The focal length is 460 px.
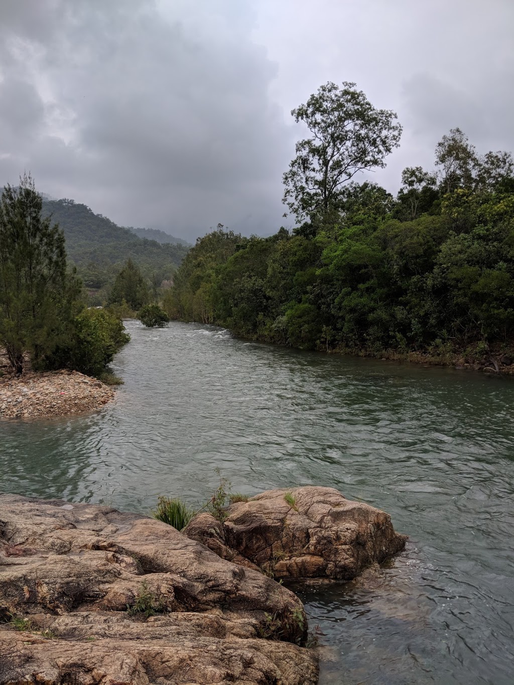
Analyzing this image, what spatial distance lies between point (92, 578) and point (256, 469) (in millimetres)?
7832

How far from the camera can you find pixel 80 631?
4523 millimetres

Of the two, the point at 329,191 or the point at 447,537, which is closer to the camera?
the point at 447,537

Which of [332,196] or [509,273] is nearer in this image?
[509,273]

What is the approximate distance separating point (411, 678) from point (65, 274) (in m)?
22.9

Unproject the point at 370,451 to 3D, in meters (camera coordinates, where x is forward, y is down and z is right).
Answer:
(14.18, 3.40, 3.53)

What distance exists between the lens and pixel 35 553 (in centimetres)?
607

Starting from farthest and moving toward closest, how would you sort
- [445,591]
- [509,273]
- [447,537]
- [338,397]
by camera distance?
[509,273]
[338,397]
[447,537]
[445,591]

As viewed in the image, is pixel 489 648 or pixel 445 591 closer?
pixel 489 648

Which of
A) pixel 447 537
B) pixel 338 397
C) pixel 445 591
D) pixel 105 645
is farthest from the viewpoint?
pixel 338 397

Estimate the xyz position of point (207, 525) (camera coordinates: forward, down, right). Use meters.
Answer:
(8.05, 3.23, -0.87)

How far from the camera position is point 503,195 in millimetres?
32625

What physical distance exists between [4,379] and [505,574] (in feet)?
72.5

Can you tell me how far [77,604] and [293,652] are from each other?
8.36 ft

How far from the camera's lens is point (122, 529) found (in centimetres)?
774

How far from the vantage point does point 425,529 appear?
938 centimetres

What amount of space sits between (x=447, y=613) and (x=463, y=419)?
12072mm

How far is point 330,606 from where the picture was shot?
6953 mm

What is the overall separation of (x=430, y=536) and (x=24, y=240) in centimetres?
2144

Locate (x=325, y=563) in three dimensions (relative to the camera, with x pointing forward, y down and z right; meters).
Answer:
(7.62, 3.68, 1.14)

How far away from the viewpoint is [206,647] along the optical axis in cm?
455

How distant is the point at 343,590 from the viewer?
24.0 ft

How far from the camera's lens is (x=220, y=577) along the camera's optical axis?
606cm
